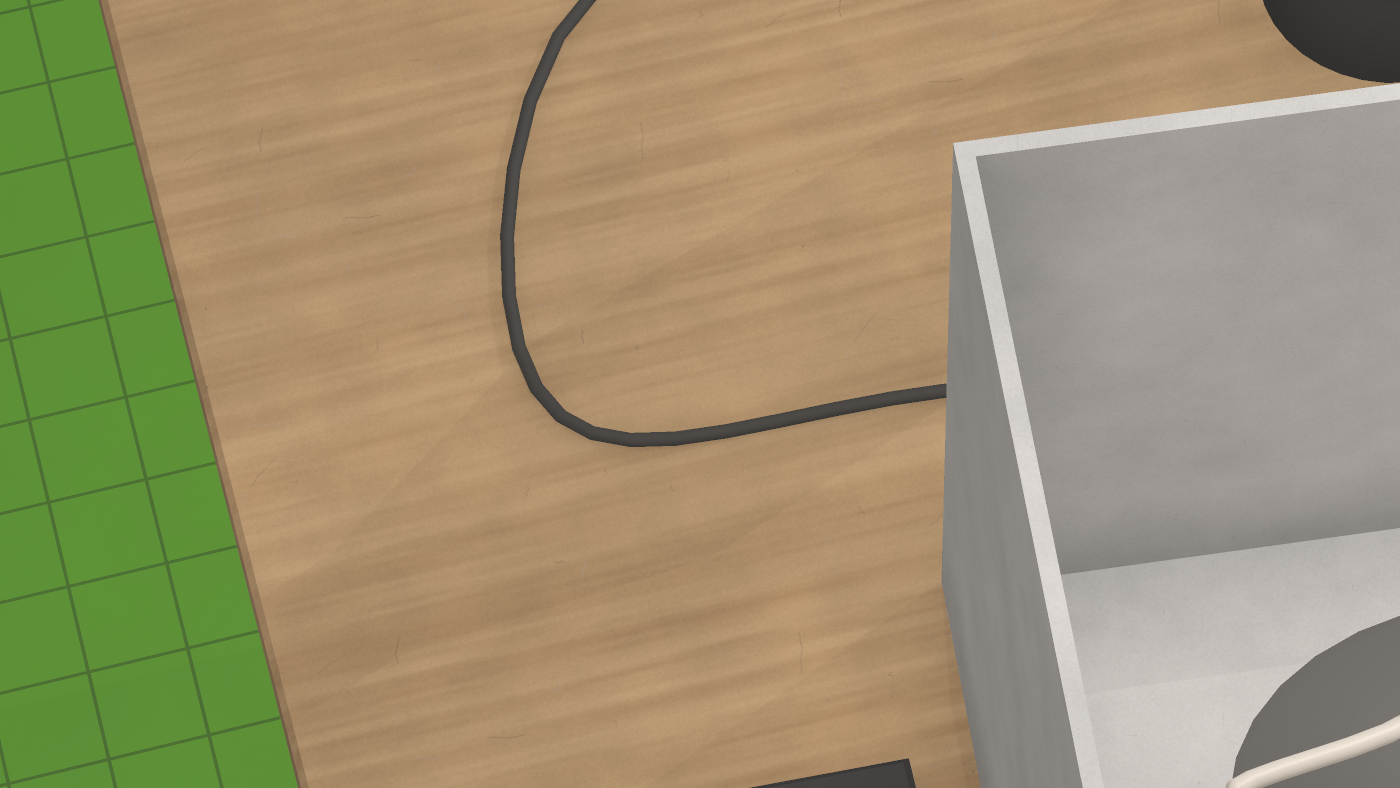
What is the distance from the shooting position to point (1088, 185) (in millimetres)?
1383

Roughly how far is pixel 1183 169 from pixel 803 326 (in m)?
0.237

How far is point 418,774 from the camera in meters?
1.528

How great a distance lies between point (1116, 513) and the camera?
1527 millimetres

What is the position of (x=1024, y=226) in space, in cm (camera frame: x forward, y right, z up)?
(139.5, 8.1, 4.2)

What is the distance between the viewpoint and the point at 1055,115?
1.634 metres

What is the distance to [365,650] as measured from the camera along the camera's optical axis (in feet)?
5.081

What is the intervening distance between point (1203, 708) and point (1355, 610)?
0.053 m

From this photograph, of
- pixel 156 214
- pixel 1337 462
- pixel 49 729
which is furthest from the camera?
pixel 49 729

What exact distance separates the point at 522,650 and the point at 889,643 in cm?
10.1

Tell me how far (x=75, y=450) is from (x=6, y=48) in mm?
211

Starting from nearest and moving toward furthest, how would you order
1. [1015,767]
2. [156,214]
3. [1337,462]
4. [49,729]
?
[1015,767], [1337,462], [156,214], [49,729]

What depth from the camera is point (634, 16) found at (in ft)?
5.434

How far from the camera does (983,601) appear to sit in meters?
1.446

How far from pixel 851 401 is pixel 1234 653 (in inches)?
5.20

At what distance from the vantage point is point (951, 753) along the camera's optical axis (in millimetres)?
1528

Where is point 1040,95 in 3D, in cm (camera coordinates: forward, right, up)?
(163.8, 10.0, 8.7)

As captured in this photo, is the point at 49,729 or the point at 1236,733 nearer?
the point at 1236,733

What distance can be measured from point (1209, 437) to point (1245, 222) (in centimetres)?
10.5

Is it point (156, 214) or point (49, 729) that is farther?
point (49, 729)

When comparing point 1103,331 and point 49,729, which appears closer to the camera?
point 1103,331

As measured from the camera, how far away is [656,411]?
1.586m

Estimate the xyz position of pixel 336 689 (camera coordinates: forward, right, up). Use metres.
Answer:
(1.543, -0.100, -0.081)
